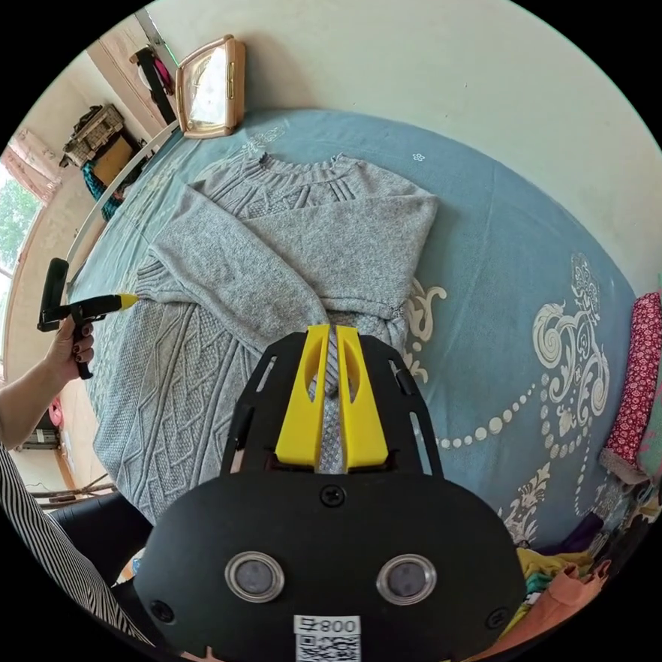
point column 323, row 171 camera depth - 33.2 cm
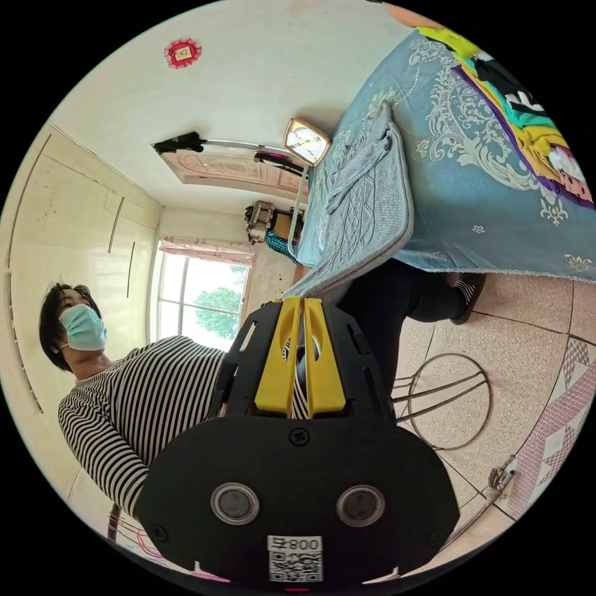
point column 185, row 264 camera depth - 363.5 cm
